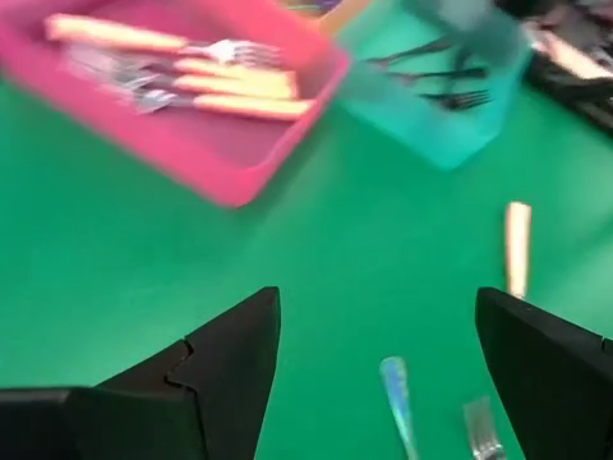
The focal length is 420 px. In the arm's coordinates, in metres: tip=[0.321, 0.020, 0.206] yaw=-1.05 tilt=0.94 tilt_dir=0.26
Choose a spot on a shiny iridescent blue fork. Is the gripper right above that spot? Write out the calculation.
Shiny iridescent blue fork: at (392, 366)
Where the gripper would land: (257, 414)
Error right in the image ≈ 0.101 m
Error up in the image ≈ 0.039 m
Image right, in the arm's axes = (cos(yaw), sin(yaw)) = (cos(-1.05), sin(-1.05)) = (0.498, -0.867)
Image up, in the arm's axes = (-sin(yaw), cos(yaw)) = (0.867, 0.498)
Move = error right · image right + error up · image up = 0.101 · (0.498, -0.867) + 0.039 · (0.867, 0.498) = (0.084, -0.068) m
Goal = tip + move = (0.321, 0.020) + (0.084, -0.068) = (0.405, -0.048) m
Distance to move = √(0.084² + (-0.068)²) = 0.108 m
Lined up (within 0.02 m)? 0.108 ≥ 0.02, so no
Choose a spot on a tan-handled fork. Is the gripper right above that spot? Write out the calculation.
Tan-handled fork: at (69, 27)
Where the gripper would land: (257, 414)
Error right in the image ≈ -0.204 m
Error up in the image ≈ 0.306 m
Image right, in the arm's axes = (cos(yaw), sin(yaw)) = (cos(-1.05), sin(-1.05)) = (0.498, -0.867)
Image up, in the arm's axes = (-sin(yaw), cos(yaw)) = (0.867, 0.498)
Move = error right · image right + error up · image up = -0.204 · (0.498, -0.867) + 0.306 · (0.867, 0.498) = (0.164, 0.329) m
Goal = tip + move = (0.321, 0.020) + (0.164, 0.329) = (0.485, 0.349) m
Distance to move = √(0.164² + 0.329²) = 0.368 m
Lined up (within 0.02 m)? 0.368 ≥ 0.02, so no
